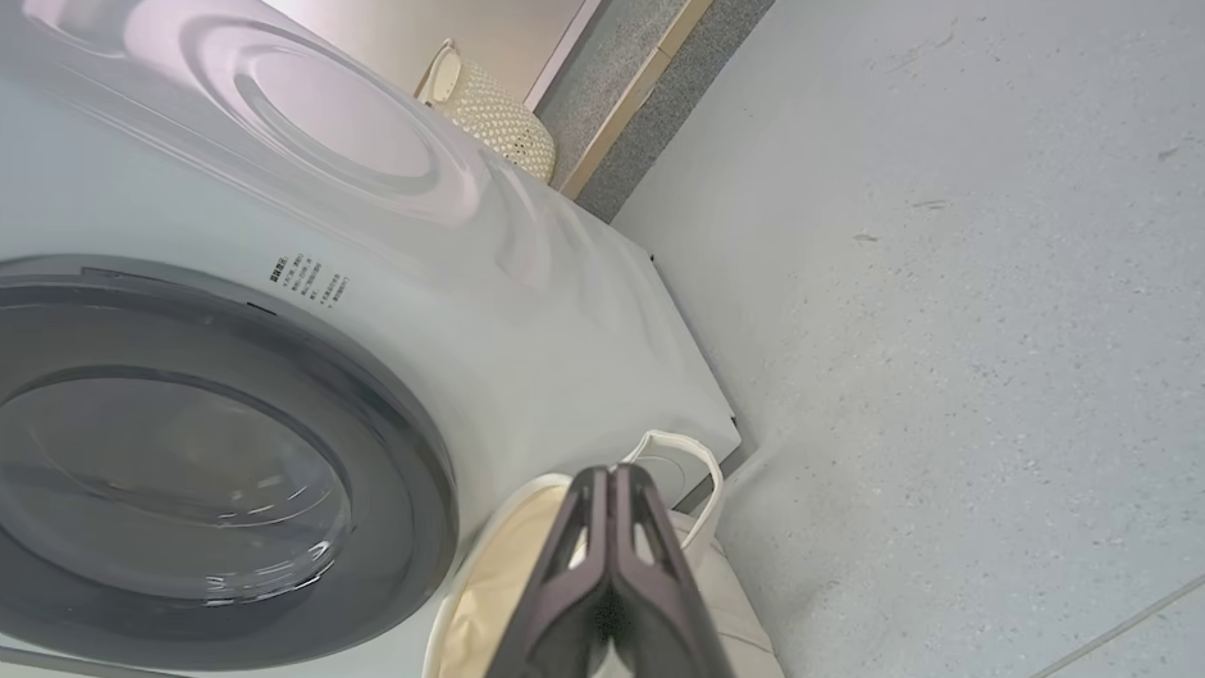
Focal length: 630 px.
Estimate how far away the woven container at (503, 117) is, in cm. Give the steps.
True size: about 26.4 cm
Edge pixels: (430, 64), (556, 156)
Size in pixels = sqrt((556 - 430)^2 + (156 - 64)^2) = 156 px
Distance = focal length * true size / size in pixels = 630 * 26.4 / 156 = 106.6 cm
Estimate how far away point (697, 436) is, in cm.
66.0
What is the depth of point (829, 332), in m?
0.685
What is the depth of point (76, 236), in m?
0.399
